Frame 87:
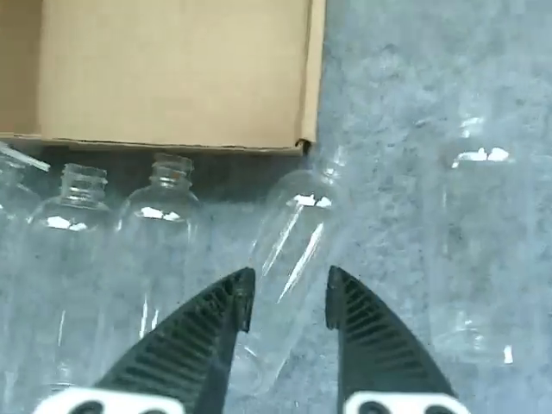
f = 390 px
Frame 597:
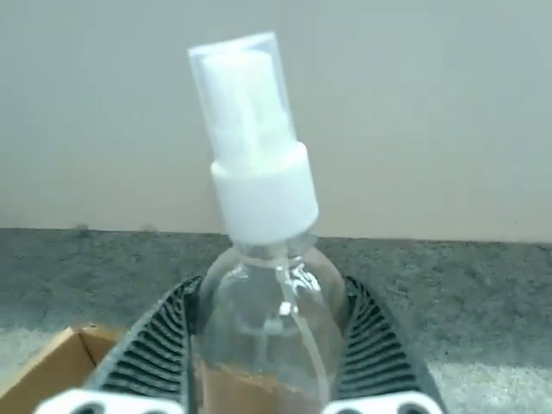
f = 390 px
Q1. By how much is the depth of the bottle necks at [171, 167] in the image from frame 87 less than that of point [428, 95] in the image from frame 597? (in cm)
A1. 7.0

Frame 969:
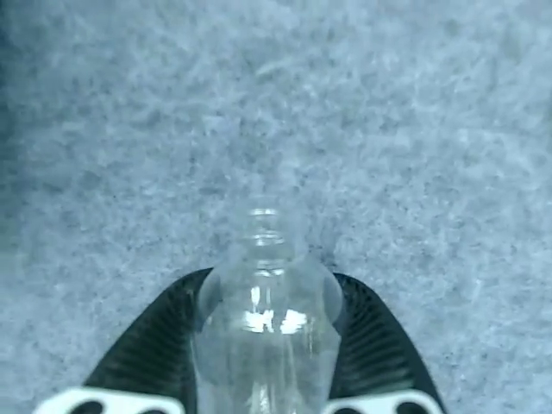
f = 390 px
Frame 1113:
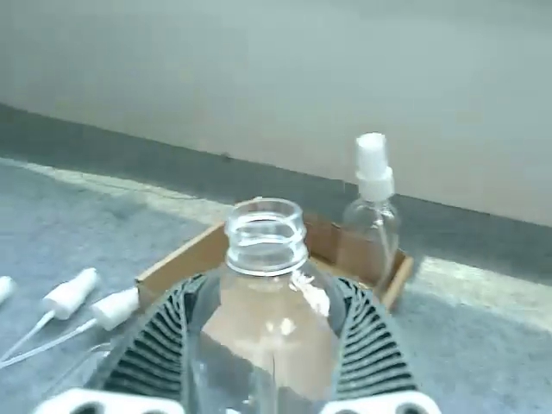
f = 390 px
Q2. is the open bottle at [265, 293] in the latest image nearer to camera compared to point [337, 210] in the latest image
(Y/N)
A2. Y

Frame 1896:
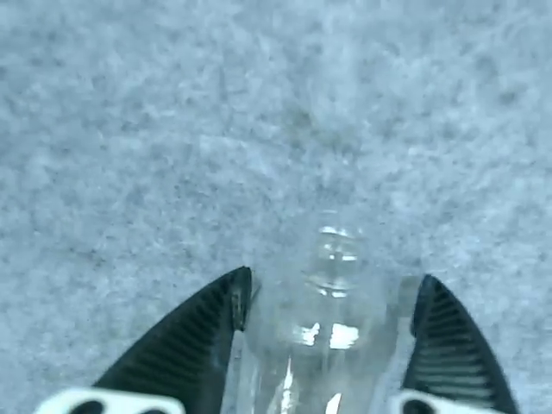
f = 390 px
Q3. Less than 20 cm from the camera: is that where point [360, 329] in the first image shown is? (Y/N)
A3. Y

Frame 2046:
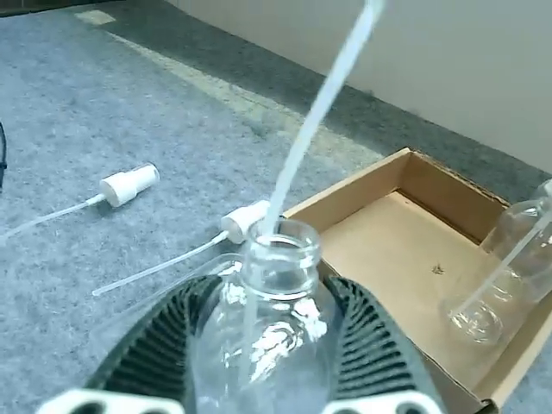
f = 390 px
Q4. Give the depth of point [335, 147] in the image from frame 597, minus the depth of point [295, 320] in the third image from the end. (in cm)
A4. 17.1

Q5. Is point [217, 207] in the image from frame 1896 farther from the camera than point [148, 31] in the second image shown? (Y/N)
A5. N

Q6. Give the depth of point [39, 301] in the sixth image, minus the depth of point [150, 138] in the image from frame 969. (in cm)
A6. 12.5

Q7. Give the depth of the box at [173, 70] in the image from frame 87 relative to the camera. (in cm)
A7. 19.6

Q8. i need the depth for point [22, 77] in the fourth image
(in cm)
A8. 59.3

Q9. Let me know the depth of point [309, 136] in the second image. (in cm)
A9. 27.0

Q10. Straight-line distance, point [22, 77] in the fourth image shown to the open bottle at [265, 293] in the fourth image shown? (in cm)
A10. 67.0

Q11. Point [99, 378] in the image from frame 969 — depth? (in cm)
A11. 7.6

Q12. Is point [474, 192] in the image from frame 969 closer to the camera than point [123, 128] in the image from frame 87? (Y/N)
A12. Y

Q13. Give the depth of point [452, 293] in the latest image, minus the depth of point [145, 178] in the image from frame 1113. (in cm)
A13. -19.9

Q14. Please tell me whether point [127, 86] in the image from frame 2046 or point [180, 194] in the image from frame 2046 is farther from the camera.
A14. point [127, 86] in the image from frame 2046

